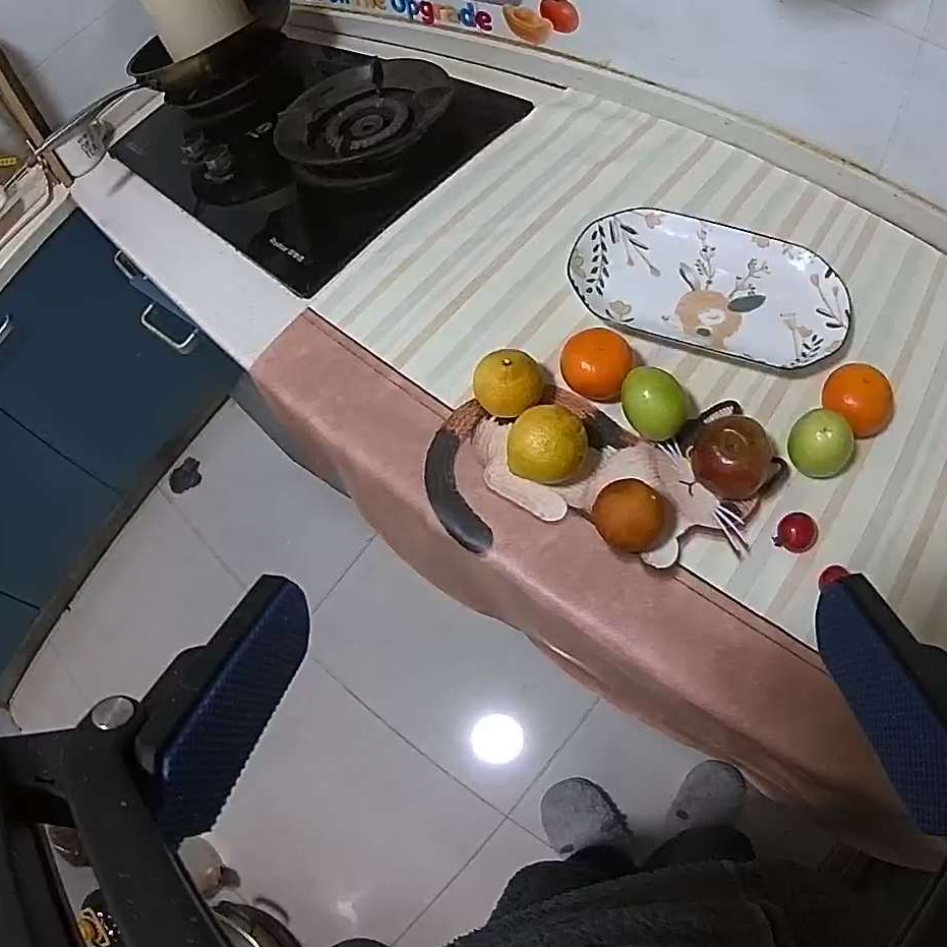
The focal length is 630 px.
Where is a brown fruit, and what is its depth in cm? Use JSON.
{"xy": [628, 514], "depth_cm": 44.7}
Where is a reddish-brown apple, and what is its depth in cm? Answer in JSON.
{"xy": [732, 454], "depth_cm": 46.3}
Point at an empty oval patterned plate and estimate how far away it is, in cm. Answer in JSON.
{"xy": [710, 291], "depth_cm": 59.7}
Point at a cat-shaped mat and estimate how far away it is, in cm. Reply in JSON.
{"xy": [556, 489], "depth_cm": 51.4}
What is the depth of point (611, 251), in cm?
62.6
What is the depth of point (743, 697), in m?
0.417
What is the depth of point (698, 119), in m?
0.718
